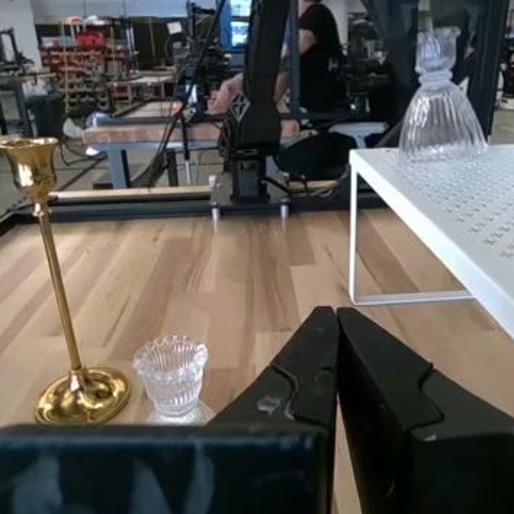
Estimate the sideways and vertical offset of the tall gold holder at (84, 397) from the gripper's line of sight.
163 mm to the left, 158 mm down.

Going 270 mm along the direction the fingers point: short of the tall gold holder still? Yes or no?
No.

